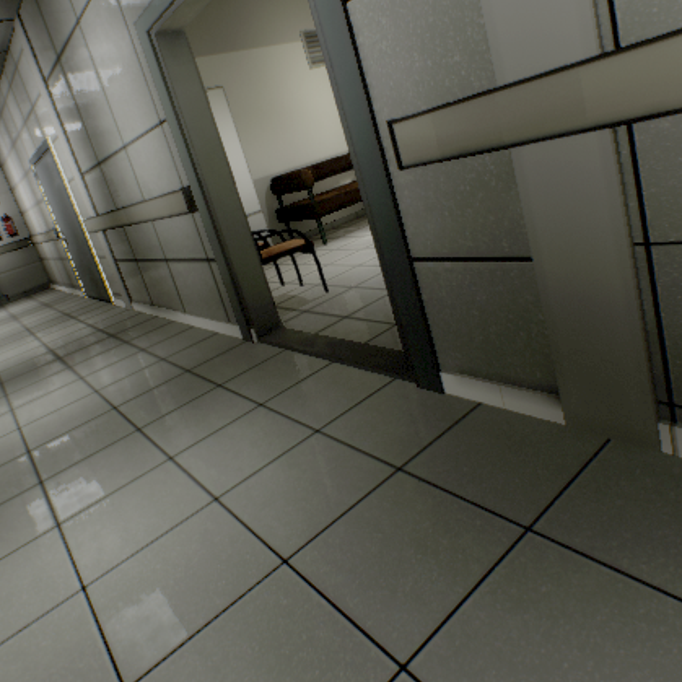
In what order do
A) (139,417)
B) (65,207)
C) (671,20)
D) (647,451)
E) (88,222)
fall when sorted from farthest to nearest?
1. (65,207)
2. (88,222)
3. (139,417)
4. (647,451)
5. (671,20)

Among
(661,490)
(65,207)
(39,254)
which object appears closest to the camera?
(661,490)

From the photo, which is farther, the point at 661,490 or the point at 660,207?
the point at 661,490

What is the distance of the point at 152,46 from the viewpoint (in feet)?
9.62

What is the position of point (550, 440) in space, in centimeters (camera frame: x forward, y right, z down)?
(184, 70, 32)

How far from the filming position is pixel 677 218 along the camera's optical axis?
1.32 metres

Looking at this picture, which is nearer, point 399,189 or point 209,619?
point 209,619

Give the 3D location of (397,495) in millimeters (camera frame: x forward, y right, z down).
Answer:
(1791, 181, 490)

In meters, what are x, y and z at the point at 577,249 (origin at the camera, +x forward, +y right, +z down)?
(1.53, 0.69, -0.28)

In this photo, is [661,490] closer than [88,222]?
Yes

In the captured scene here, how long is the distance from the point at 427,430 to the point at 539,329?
0.58 meters

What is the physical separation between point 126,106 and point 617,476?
152 inches

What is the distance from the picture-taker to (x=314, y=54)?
6.89 metres

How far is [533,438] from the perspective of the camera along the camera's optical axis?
6.14ft

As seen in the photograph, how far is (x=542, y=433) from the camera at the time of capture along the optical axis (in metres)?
1.88

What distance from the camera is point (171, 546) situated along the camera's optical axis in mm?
1868

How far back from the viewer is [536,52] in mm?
1345

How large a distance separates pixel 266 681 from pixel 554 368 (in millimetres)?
1229

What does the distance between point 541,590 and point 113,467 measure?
1.94m

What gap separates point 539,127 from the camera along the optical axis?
142cm

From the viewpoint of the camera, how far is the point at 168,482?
225cm

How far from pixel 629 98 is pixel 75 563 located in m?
2.24

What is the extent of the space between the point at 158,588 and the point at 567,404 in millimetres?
1442
